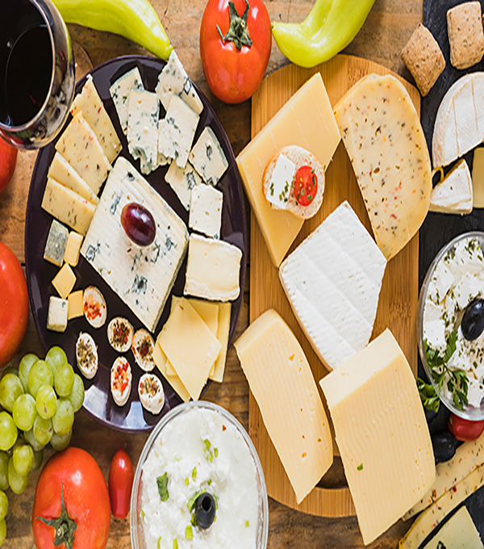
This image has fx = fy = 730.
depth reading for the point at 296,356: 0.542 meters.
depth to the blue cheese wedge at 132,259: 0.528 meters.
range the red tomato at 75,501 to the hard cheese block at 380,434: 0.223 meters.
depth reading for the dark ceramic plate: 0.531 meters.
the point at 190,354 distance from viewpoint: 0.526 meters.
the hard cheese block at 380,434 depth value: 0.545 meters.
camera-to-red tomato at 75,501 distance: 0.490 meters.
